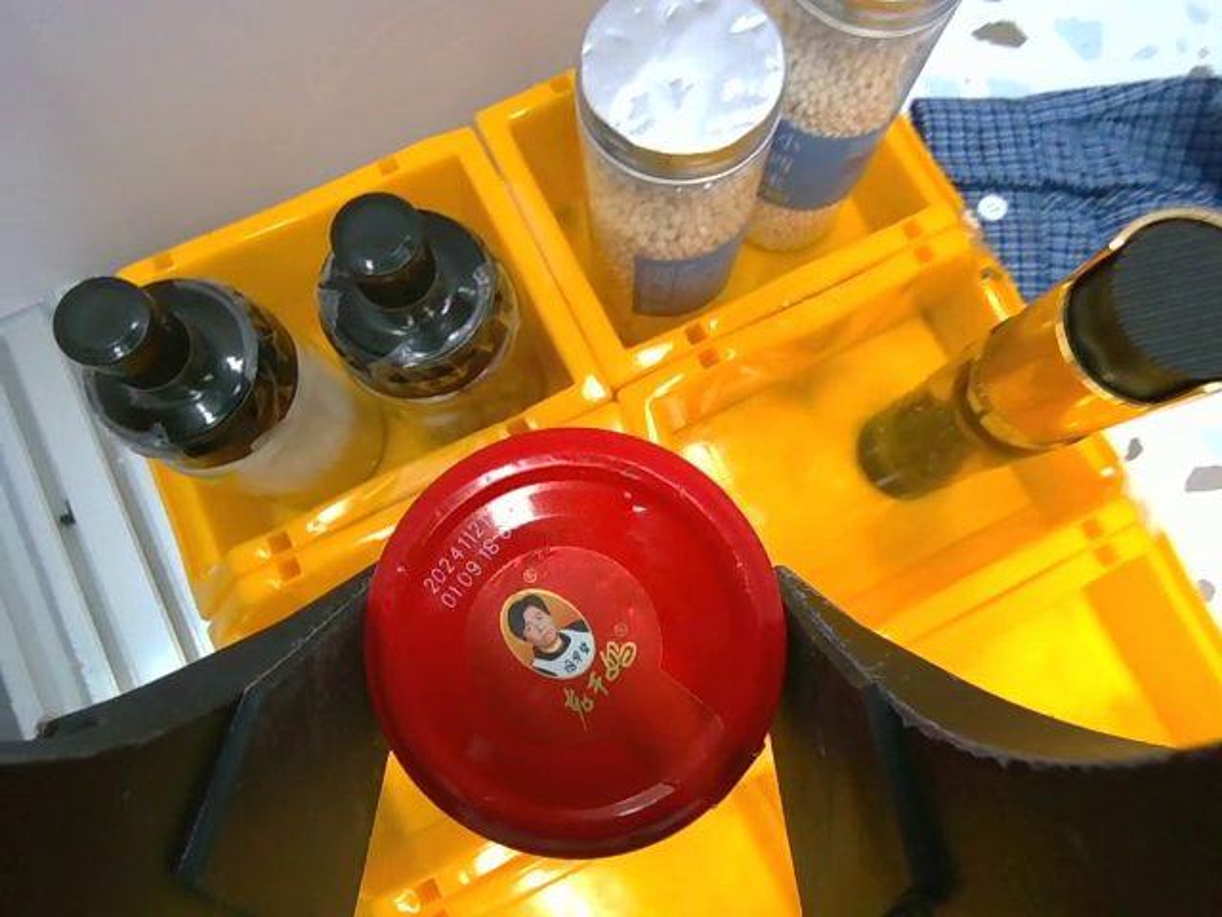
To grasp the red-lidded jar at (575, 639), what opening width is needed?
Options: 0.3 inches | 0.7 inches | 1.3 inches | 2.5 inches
2.5 inches
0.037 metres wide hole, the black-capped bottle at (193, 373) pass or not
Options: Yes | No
No
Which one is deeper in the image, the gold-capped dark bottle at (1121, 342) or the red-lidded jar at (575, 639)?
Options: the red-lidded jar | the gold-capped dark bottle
the gold-capped dark bottle
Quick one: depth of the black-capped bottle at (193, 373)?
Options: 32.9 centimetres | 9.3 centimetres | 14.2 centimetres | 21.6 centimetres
21.6 centimetres
